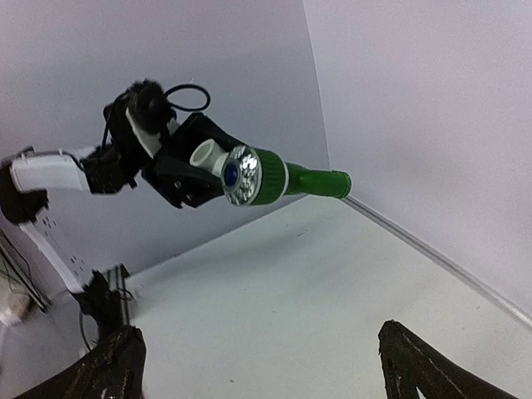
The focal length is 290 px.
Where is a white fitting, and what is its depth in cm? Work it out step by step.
Position in the image: (209, 157)
Opposite edges: (204, 169), (216, 142)
Span in the image = √((216 − 204)² + (169 − 142)²) = 30 px
Physical span ≈ 3.0 cm
Distance from the camera = focal length × physical span / span in the image = 290 × 3.0 / 30 = 29.0 cm
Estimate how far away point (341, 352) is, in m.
0.47
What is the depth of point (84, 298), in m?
0.54
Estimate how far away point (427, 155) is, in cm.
55.8
